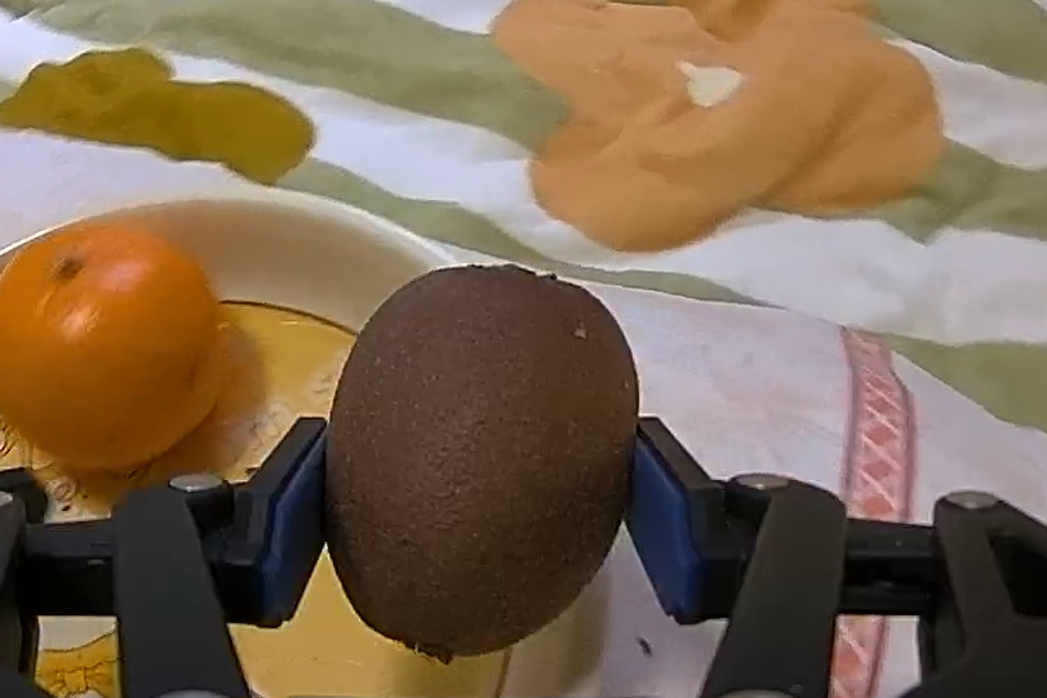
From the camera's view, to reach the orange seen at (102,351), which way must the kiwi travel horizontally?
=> left
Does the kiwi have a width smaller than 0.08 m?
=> yep
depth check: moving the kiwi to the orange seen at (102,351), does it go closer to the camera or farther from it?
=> farther
